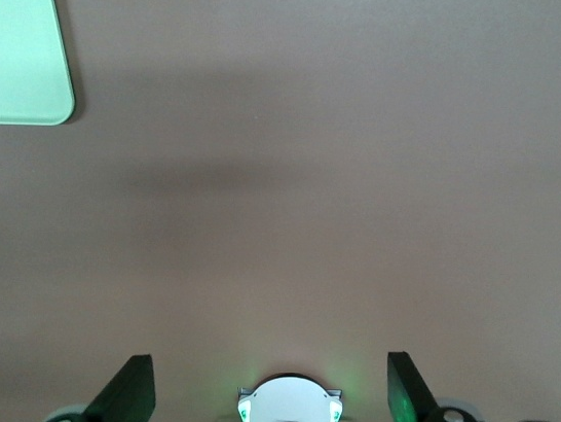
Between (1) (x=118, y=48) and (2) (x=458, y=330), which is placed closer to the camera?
(1) (x=118, y=48)

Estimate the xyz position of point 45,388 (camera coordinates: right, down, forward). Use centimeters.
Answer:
(-42.4, 32.1, 72.8)

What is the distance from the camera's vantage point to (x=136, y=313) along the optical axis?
25.40 inches

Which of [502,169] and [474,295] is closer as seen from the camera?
[502,169]

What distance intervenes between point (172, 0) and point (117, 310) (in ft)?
1.515

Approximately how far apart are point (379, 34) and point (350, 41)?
34mm

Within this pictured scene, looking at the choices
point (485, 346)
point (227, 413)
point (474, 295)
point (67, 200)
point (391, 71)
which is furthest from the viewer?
point (227, 413)

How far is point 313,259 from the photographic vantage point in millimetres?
588

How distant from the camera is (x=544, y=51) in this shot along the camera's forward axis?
451 millimetres

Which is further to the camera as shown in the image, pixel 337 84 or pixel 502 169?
pixel 502 169

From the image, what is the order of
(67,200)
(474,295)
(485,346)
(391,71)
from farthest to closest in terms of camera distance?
1. (485,346)
2. (474,295)
3. (67,200)
4. (391,71)

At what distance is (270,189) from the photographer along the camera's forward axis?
54.3 cm

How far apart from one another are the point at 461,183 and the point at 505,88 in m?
0.129

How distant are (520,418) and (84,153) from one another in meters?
0.867

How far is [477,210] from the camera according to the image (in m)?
0.542

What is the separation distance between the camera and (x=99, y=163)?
1.765ft

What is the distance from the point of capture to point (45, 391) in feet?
2.403

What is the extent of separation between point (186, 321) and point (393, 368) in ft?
1.842

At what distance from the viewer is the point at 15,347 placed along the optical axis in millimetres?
688

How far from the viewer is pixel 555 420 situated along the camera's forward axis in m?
0.716

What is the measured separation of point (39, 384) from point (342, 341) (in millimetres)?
549

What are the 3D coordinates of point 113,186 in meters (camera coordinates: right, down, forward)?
(-0.228, -0.033, 0.552)

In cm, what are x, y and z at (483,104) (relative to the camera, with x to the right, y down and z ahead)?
(25.2, -13.2, 48.1)
